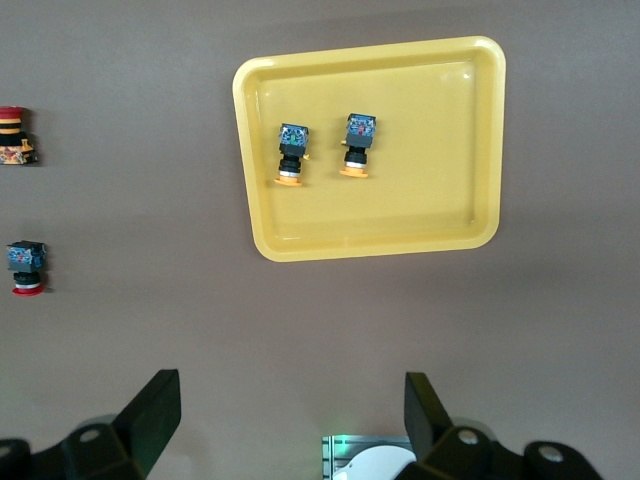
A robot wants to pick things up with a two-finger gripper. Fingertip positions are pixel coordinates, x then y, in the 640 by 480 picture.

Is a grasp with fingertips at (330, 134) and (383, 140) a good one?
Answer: Yes

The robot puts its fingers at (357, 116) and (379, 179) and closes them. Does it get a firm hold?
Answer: No

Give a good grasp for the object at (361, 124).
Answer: [[333, 141], [377, 148]]

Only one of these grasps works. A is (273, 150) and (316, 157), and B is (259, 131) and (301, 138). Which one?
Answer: A

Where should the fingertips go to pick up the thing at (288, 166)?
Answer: [[274, 151], [316, 157]]

